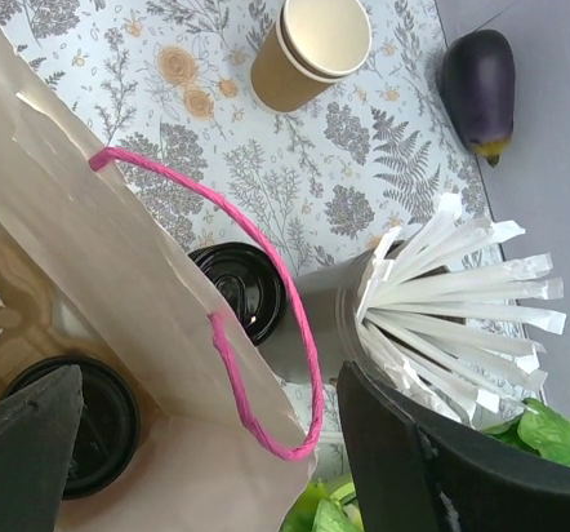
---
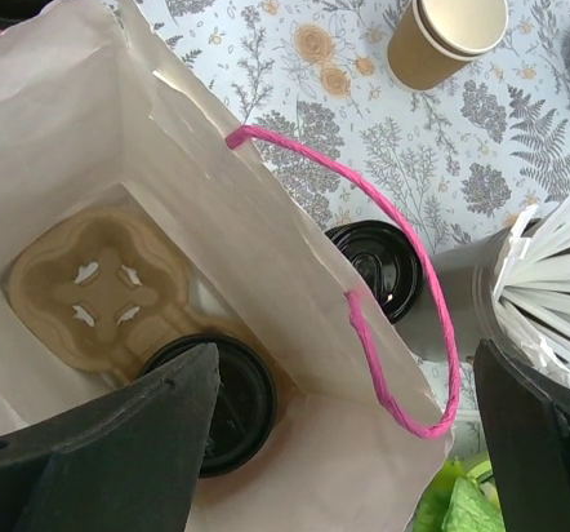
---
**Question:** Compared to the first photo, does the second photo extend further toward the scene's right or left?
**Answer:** left

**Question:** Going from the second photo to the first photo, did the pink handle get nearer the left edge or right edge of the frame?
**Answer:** left edge

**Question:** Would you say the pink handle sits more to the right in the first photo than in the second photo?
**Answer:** no

